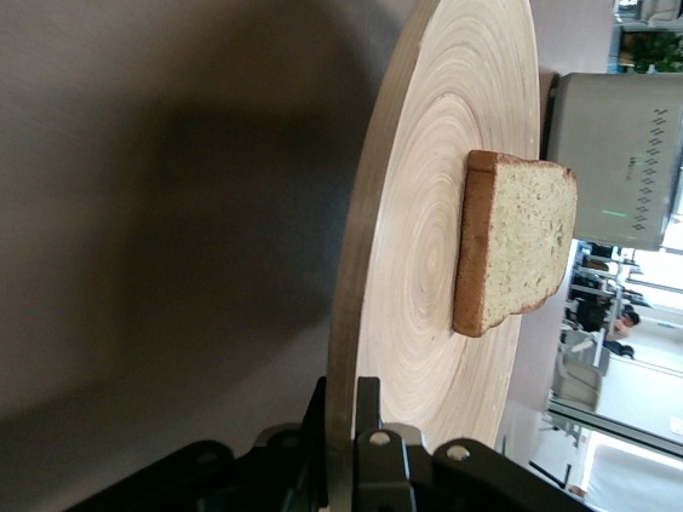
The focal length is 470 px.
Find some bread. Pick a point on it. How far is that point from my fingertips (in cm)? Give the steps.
Where the fingertips would meet: pixel (348, 404), depth: about 16.4 cm
Bread: pixel (517, 200), depth: about 31.6 cm
Forward = object depth - fingertip depth = 31.6 - 16.4 = 15.2 cm
Right of the fingertips: about 10.4 cm
Down from the fingertips: about -8.0 cm
Total distance = sqrt(forward^2 + right^2 + down^2) = sqrt(15.2^2 + 10.4^2 + (-8.0)^2) = 20.1 cm
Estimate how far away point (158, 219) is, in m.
0.160
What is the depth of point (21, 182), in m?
0.124
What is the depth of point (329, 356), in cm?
12.7
